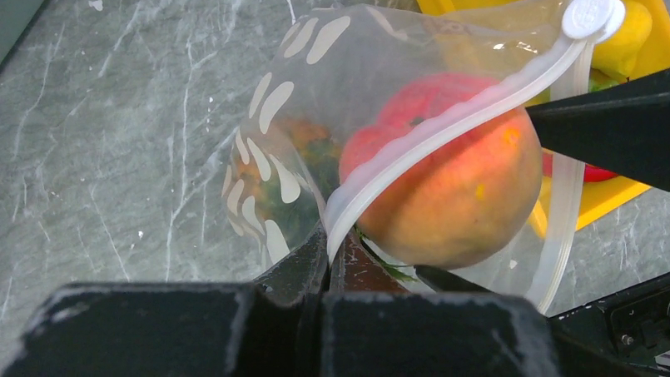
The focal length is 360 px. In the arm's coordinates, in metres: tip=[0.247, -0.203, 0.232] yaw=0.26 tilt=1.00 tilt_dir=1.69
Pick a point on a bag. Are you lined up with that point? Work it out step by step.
Bag: pixel (385, 143)
Where the gripper would land, going straight down: (298, 216)
Error right in the image ≈ 0.009 m
Error up in the image ≈ 0.026 m
Image right, in the arm's axes = (cos(yaw), sin(yaw)) = (cos(0.26), sin(0.26)) = (0.966, 0.257)
Image up, in the arm's axes = (-sin(yaw), cos(yaw)) = (-0.257, 0.966)
Move = error right × image right + error up × image up = 0.009 × (0.966, 0.257) + 0.026 × (-0.257, 0.966) = (0.002, 0.027) m
Target = tip + move = (0.247, -0.203) + (0.002, 0.027) = (0.249, -0.176) m
Distance to move = √(0.002² + 0.027²) = 0.027 m
Lined up (within 0.02 m)? 0.027 ≥ 0.02, so no
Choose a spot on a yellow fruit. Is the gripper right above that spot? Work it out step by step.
Yellow fruit: pixel (616, 52)
Where the gripper would land, going straight down: (298, 216)
Error right in the image ≈ 0.327 m
Error up in the image ≈ 0.179 m
Image right, in the arm's axes = (cos(yaw), sin(yaw)) = (cos(0.26), sin(0.26)) = (0.966, 0.257)
Image up, in the arm's axes = (-sin(yaw), cos(yaw)) = (-0.257, 0.966)
Move = error right × image right + error up × image up = 0.327 × (0.966, 0.257) + 0.179 × (-0.257, 0.966) = (0.270, 0.257) m
Target = tip + move = (0.247, -0.203) + (0.270, 0.257) = (0.517, 0.054) m
Distance to move = √(0.270² + 0.257²) = 0.373 m
Lined up (within 0.02 m)? 0.373 ≥ 0.02, so no
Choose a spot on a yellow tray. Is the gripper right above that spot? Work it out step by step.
Yellow tray: pixel (598, 202)
Where the gripper would land, going straight down: (298, 216)
Error right in the image ≈ 0.297 m
Error up in the image ≈ 0.017 m
Image right, in the arm's axes = (cos(yaw), sin(yaw)) = (cos(0.26), sin(0.26)) = (0.966, 0.257)
Image up, in the arm's axes = (-sin(yaw), cos(yaw)) = (-0.257, 0.966)
Move = error right × image right + error up × image up = 0.297 × (0.966, 0.257) + 0.017 × (-0.257, 0.966) = (0.283, 0.093) m
Target = tip + move = (0.247, -0.203) + (0.283, 0.093) = (0.530, -0.110) m
Distance to move = √(0.283² + 0.093²) = 0.298 m
Lined up (within 0.02 m)? 0.298 ≥ 0.02, so no
